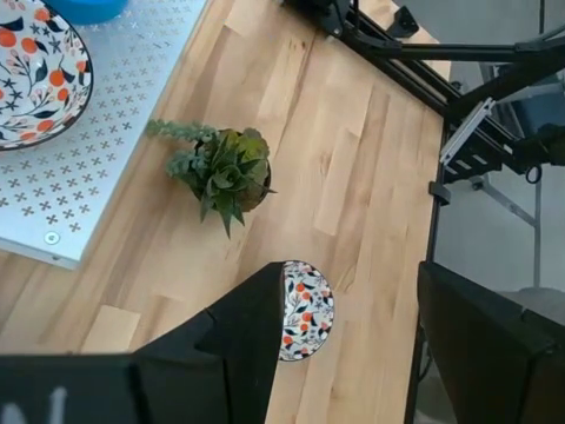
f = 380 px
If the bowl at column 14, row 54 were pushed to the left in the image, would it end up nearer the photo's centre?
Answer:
no
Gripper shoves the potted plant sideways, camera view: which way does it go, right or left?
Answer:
left
